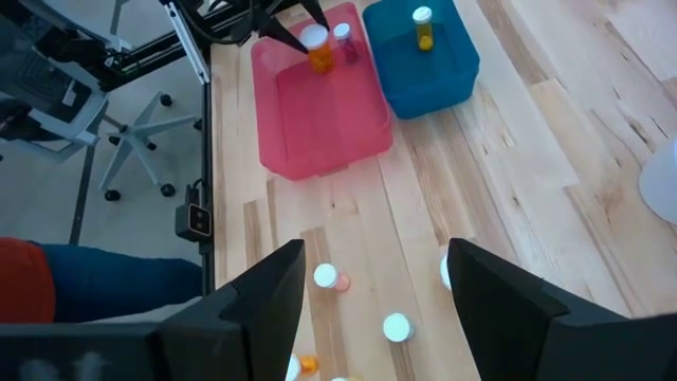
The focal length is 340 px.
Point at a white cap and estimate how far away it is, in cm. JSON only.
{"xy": [313, 37], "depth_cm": 53.1}
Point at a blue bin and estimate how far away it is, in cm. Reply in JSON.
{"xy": [434, 93], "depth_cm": 45.0}
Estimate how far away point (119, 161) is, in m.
1.923
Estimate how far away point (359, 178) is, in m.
0.492
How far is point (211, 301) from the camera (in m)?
0.066
